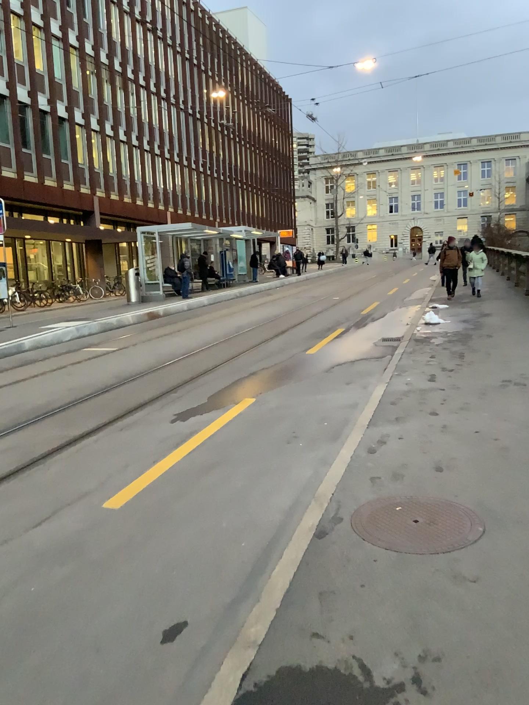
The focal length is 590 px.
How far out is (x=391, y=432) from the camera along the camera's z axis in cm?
497

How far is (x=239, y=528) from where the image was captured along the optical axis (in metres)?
3.65

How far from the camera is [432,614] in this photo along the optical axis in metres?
2.52

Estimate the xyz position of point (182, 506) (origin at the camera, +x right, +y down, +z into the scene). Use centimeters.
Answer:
(-56, 112, 405)

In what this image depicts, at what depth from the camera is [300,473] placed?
4.45 m

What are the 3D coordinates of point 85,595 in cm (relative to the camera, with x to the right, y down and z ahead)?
(-92, 129, 303)

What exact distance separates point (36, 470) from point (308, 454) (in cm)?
225

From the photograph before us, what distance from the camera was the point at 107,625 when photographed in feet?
9.07

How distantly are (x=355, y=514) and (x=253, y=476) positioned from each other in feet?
3.78

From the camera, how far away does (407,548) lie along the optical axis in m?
3.09

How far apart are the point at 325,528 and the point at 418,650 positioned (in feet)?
3.71

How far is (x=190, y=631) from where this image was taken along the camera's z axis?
105 inches

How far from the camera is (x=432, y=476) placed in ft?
13.1

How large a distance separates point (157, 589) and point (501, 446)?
8.98 ft

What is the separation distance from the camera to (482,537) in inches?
123

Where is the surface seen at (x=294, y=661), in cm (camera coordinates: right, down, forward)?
(12, 125, 231)
